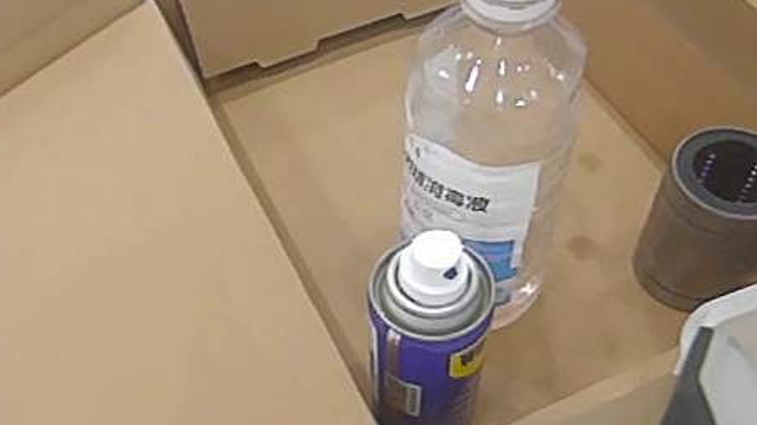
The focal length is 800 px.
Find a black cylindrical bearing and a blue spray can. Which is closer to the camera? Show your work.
Black cylindrical bearing: at (712, 206), depth ≈ 31.4 cm
Blue spray can: at (429, 348), depth ≈ 27.3 cm
Depths: 27.3 < 31.4
Answer: blue spray can
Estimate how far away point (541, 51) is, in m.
0.262
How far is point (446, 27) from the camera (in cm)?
27.1
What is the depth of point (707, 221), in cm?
31.9
